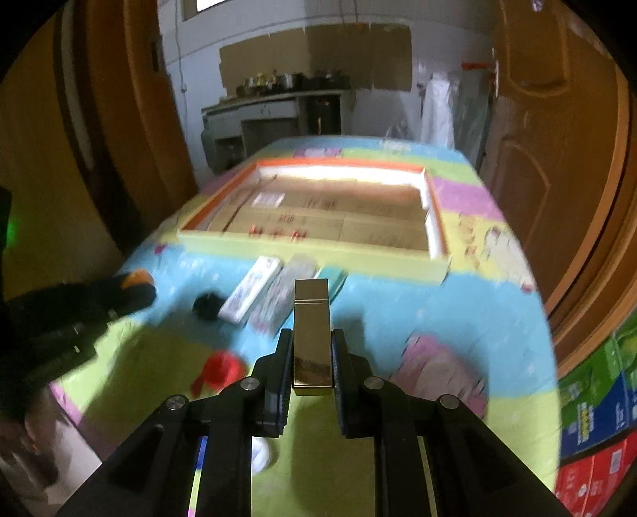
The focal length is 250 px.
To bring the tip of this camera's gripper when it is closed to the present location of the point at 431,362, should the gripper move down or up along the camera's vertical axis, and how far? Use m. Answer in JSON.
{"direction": "down", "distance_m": 0.031}

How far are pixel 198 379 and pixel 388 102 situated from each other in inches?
88.21

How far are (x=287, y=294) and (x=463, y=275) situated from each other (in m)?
0.176

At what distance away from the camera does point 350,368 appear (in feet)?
0.278

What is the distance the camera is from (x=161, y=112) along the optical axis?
288 millimetres

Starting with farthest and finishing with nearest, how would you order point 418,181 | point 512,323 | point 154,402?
point 418,181
point 512,323
point 154,402

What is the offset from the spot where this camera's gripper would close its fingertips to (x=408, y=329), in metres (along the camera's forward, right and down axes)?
(0.054, 0.074, 0.009)

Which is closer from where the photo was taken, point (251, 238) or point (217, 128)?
point (251, 238)

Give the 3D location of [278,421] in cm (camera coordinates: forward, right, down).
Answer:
(6.4, -1.1, 4.5)

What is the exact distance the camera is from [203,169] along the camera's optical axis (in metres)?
2.510

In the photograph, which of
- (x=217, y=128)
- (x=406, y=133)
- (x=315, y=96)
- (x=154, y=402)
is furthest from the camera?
(x=217, y=128)

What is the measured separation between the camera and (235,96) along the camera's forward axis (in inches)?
63.78

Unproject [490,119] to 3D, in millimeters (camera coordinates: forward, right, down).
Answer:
(762, 836, -726)

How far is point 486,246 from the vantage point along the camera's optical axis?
0.246 metres

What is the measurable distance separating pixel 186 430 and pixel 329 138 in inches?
27.45

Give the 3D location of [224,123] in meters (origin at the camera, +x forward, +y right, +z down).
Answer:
(1.671, -0.744, -1.241)

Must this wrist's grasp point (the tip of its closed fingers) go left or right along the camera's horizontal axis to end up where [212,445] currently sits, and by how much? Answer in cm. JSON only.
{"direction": "left", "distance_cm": 2.6}

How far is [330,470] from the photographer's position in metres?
0.115

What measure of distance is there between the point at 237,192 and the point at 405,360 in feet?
1.119

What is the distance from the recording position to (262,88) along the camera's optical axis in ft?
4.838

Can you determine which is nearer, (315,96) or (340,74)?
(340,74)

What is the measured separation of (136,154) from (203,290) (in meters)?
0.269

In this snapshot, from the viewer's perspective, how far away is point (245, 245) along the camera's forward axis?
247mm

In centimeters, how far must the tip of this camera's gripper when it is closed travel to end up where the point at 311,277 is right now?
10.0

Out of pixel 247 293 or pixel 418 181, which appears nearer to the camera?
pixel 247 293

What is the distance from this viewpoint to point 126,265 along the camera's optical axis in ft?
0.925

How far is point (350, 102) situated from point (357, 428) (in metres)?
2.227
